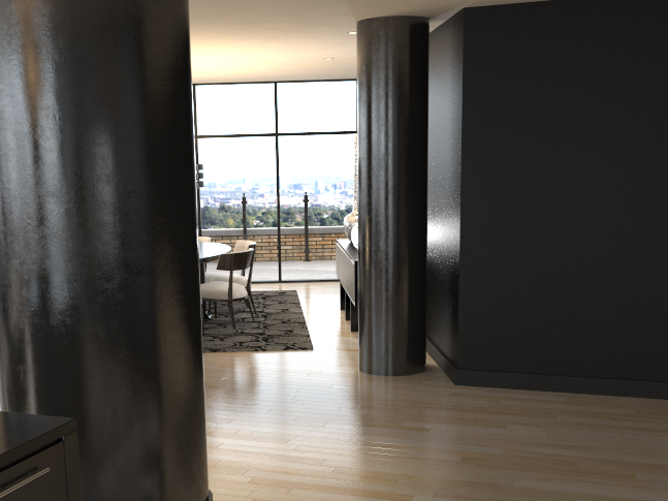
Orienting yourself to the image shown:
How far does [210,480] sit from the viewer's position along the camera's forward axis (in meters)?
4.89

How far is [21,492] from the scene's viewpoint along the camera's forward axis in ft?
7.03

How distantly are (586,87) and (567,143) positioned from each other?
0.38 meters

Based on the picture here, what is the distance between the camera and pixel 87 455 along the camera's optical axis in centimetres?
358

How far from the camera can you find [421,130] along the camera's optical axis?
718cm

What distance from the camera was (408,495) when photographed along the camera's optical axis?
4682mm

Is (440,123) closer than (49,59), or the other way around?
(49,59)

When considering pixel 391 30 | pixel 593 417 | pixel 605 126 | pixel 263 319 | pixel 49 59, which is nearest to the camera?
pixel 49 59

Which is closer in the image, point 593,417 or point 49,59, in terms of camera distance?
point 49,59

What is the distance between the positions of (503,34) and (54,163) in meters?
4.06

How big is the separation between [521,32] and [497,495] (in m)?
3.39

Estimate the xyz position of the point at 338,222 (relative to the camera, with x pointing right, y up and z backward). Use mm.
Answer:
(50, 379, -12830)

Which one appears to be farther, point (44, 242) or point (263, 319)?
point (263, 319)

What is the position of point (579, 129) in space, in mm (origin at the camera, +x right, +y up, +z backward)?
(1681, 817, -6551)

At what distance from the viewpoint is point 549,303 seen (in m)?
6.72

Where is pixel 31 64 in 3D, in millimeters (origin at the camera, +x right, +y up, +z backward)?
(-1129, 692, -3410)

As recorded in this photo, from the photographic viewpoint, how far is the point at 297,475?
4975mm

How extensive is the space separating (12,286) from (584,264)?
14.2 ft

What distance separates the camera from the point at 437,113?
7.72m

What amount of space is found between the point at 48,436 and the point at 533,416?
4424mm

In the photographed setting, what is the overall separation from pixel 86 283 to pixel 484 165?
3911mm

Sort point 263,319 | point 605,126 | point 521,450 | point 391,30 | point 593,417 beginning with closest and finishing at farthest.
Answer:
point 521,450 → point 593,417 → point 605,126 → point 391,30 → point 263,319

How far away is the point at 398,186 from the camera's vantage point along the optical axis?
713cm
